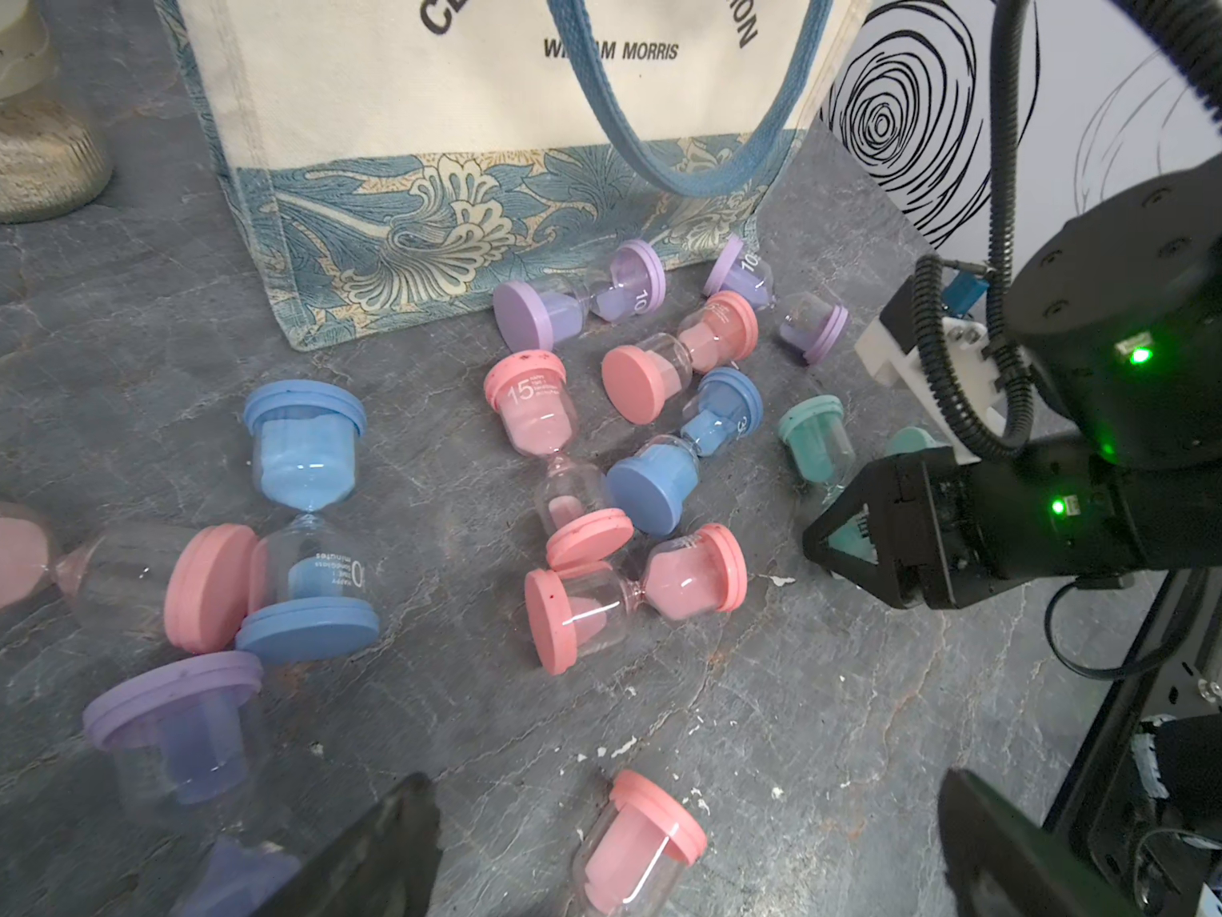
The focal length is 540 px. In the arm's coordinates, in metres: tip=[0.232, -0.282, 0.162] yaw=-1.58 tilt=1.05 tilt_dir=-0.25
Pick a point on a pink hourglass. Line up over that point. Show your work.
Pink hourglass: at (638, 858)
Where the gripper would land: (540, 810)
Offset right in the picture ~ 0.033 m
Offset up in the picture ~ -0.015 m
Picture right, in the arm's axes = (cos(yaw), sin(yaw)) = (cos(-1.58), sin(-1.58)) = (-0.009, -1.000)
Picture up, in the arm's axes = (-sin(yaw), cos(yaw)) = (1.000, -0.009)
Move = offset right * picture right + offset up * picture up = 0.033 * (-0.009, -1.000) + (-0.015) * (1.000, -0.009) = (-0.015, -0.033) m
Target = tip + move = (0.232, -0.282) + (-0.015, -0.033) = (0.217, -0.315) m
Length of the move = sqrt((-0.015)**2 + (-0.033)**2) = 0.036 m
Lined up before the move (within 0.02 m)? 0.036 >= 0.02, so no
